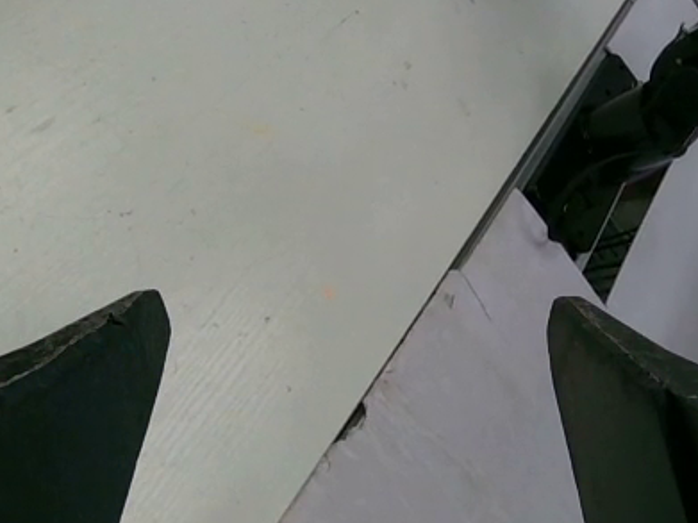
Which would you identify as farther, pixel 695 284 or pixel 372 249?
pixel 695 284

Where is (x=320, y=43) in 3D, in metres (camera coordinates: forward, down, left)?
(0.425, -0.133, 0.017)

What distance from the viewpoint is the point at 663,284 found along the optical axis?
1.892ft

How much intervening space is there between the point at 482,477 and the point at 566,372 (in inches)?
12.07

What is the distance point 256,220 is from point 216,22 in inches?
4.51

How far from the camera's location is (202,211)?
1.175 ft

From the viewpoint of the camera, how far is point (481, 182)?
0.476 m

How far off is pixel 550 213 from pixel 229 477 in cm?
29.5

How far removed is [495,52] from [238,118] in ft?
0.757

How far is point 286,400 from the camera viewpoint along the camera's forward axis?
14.21 inches

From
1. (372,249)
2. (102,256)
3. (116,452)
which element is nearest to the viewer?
(116,452)

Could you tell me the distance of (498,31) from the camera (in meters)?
0.524

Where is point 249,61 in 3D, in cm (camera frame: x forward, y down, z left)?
(39.3, -11.3, 5.6)

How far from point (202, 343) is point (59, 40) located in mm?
161

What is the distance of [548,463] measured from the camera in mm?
452

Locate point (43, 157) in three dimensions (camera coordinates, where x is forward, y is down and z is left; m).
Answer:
(0.321, -0.047, 0.138)

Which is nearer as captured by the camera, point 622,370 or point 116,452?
point 622,370

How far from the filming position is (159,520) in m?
0.315

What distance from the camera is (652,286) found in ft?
1.857

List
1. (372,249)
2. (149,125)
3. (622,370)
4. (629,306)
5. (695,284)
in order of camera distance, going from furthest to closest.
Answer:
(695,284) > (629,306) > (372,249) > (149,125) > (622,370)

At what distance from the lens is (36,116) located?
12.70 inches

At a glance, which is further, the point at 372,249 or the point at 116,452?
the point at 372,249

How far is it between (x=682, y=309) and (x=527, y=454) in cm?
23.4
